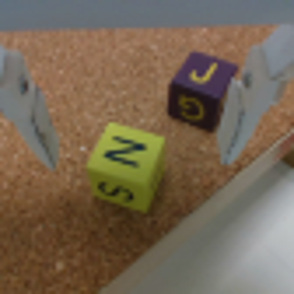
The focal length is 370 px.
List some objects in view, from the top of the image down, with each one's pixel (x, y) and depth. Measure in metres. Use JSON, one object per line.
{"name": "purple letter cube", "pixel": [201, 82], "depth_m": 0.239}
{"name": "yellow-green letter cube", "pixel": [127, 166], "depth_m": 0.199}

